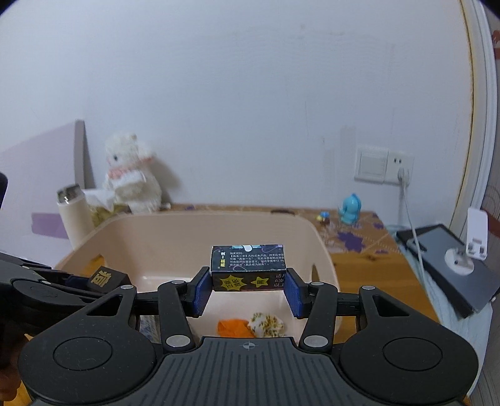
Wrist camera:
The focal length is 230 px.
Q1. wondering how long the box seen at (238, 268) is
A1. ~4.3 cm

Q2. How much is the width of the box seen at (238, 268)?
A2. ~2.8 cm

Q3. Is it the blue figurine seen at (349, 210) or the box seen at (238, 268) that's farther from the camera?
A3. the blue figurine

